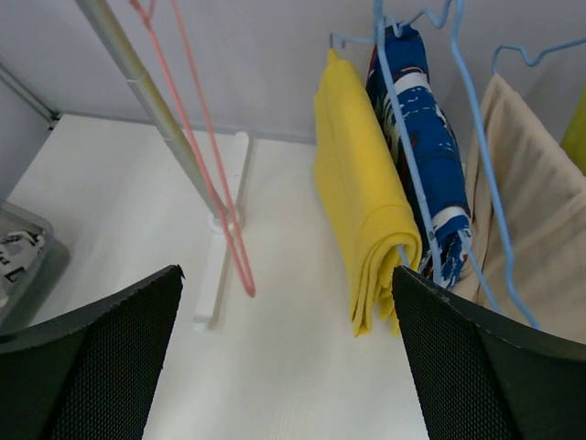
Should the robot shift its gripper right or left to close the space between the gripper and the yellow trousers at (362, 203)? Format: JSON
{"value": "right"}
In which horizontal direction in the image should the gripper be moved to line up with the blue trousers at (421, 148)? Format: JSON
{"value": "right"}
